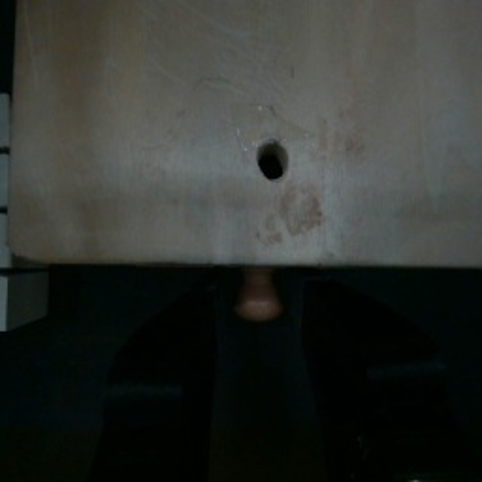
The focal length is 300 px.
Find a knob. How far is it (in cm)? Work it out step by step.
Pixel: (251, 294)
Edges: (240, 293), (277, 293)
Apparent span = 277 - 240 = 37 px
True span ≈ 1.7 cm
Depth = focal length × true span / apparent span = 300 × 1.7 / 37 = 13.8 cm
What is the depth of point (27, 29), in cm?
8.3
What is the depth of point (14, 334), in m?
0.181
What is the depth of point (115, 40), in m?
0.084
